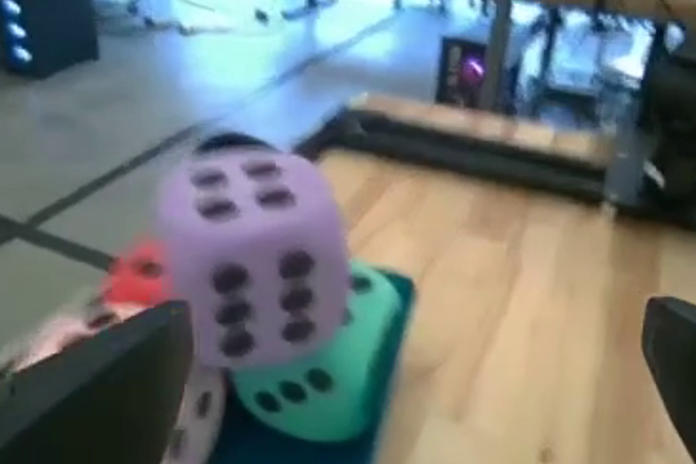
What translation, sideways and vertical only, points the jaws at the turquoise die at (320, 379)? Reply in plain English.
The end effector points straight at the turquoise die at (320, 379) after shifting 0.037 meters left and 0.136 meters down.

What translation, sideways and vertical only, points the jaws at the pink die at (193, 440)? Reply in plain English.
The end effector points straight at the pink die at (193, 440) after shifting 0.102 meters left and 0.161 meters down.

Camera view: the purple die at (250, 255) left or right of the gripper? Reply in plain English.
The side of the gripper that the purple die at (250, 255) is on is the left.

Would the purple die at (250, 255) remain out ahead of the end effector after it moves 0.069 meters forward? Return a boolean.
true

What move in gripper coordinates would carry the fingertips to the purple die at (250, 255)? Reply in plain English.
The fingertips will meet the purple die at (250, 255) after a gripper-frame move of 0.062 meters left, 0.049 meters down and 0.141 meters forward.

